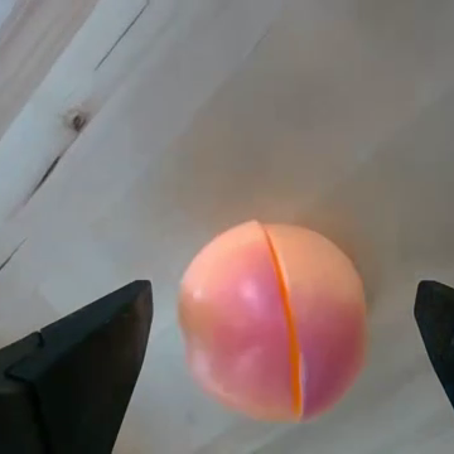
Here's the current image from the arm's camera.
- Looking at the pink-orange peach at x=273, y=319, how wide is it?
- 5.0 centimeters wide.
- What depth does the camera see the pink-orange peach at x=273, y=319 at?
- I'd estimate 9.6 centimeters.
